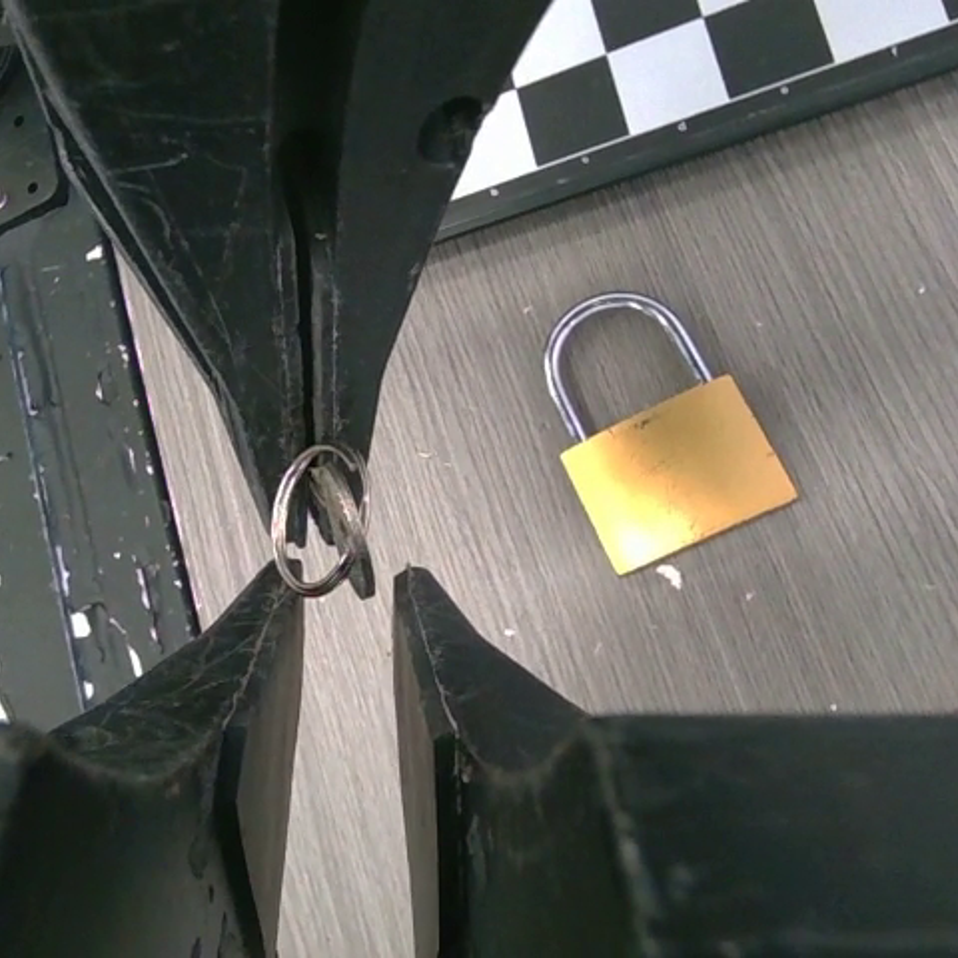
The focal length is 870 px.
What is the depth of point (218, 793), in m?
0.07
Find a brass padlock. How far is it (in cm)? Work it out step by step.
Position in the image: (679, 474)
Edge pixels: (592, 298), (708, 536)
Size in pixels = sqrt((708 - 592)**2 + (536 - 298)**2) = 265 px
Real size ~ 10.0 cm
Distance = focal length * real size / size in pixels = 870 * 10.0 / 265 = 32.8 cm
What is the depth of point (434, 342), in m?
0.36
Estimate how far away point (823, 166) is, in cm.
31.5
